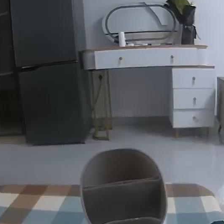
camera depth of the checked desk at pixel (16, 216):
1.6 ft
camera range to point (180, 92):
6.2 ft
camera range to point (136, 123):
7.9 ft
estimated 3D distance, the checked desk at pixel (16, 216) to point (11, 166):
4.0 ft
